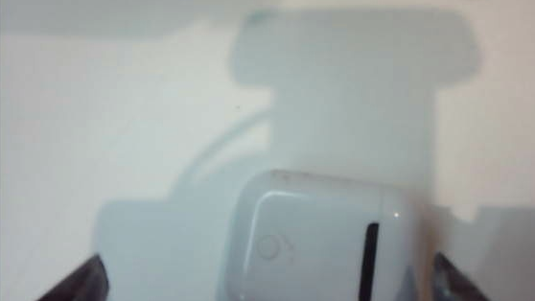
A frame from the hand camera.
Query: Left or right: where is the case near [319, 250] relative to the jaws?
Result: Easy: right.
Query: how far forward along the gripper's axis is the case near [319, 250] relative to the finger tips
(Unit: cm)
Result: About 1.5cm.
